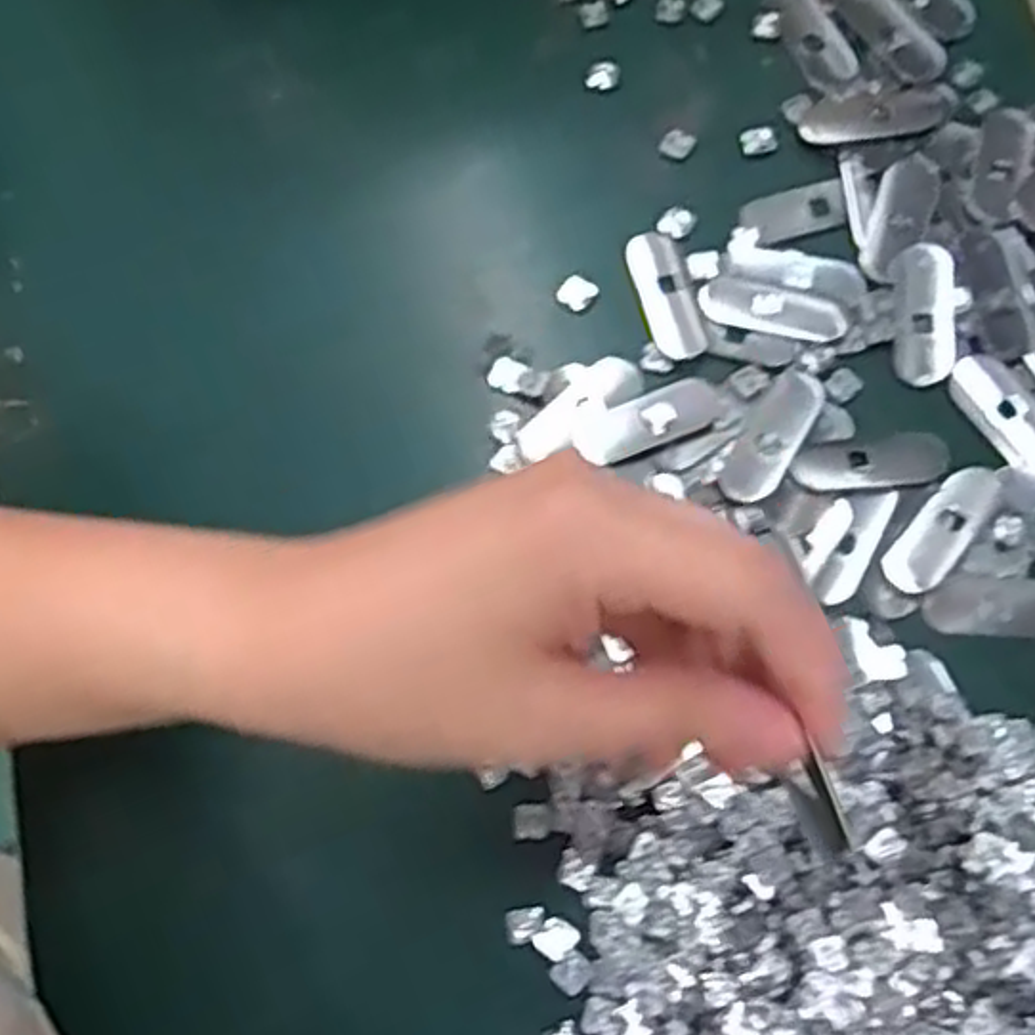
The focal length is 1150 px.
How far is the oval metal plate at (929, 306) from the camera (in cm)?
39.5
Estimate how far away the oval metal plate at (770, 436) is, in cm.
38.0
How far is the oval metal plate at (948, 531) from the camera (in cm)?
37.0
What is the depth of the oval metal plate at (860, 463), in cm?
37.7
